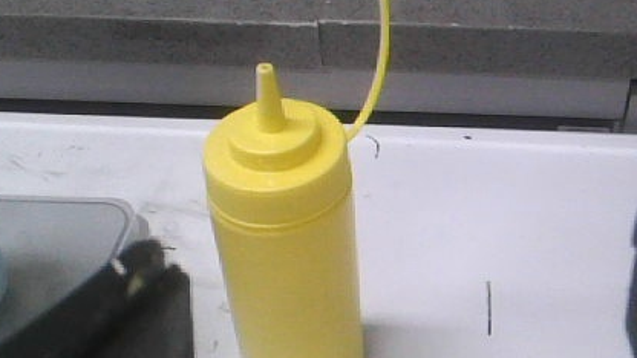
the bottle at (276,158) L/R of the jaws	left
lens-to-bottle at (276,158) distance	294mm
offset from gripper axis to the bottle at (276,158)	left by 48mm and down by 60mm
